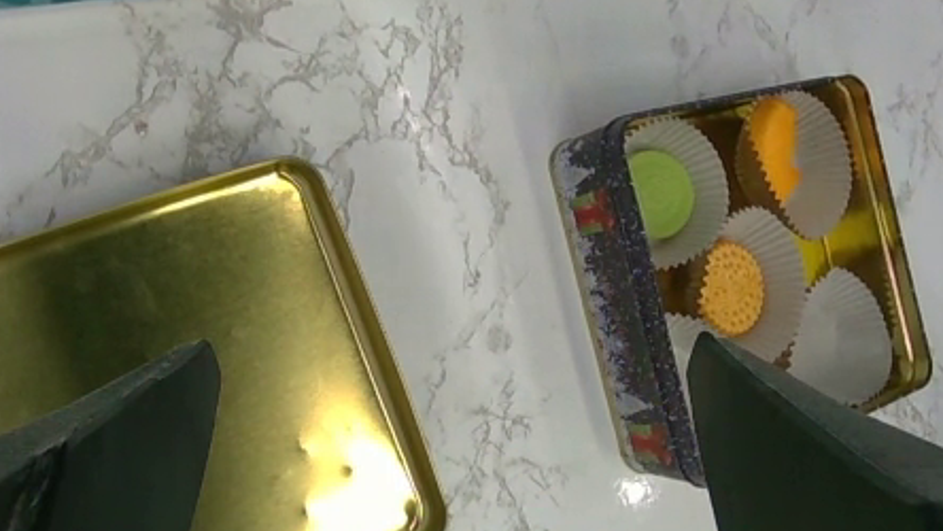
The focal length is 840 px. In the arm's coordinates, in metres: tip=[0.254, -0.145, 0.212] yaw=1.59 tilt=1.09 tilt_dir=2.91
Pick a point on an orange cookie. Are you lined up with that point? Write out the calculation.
Orange cookie: pixel (731, 296)
Where the gripper would land if lowered vertically: (239, 375)
Offset right in the picture ≈ 0.237 m
Offset up in the picture ≈ 0.038 m
Picture right, in the arm's axes = (cos(yaw), sin(yaw)) = (cos(1.59), sin(1.59)) = (-0.019, 1.000)
Picture up, in the arm's axes = (-sin(yaw), cos(yaw)) = (-1.000, -0.019)
Move = offset right · picture right + offset up · picture up = 0.237 · (-0.019, 1.000) + 0.038 · (-1.000, -0.019) = (-0.043, 0.236) m
Goal = tip + move = (0.254, -0.145) + (-0.043, 0.236) = (0.211, 0.091) m
Length of the move = √((-0.043)² + 0.236²) = 0.240 m
Lined up (within 0.02 m)? 0.240 ≥ 0.02, so no
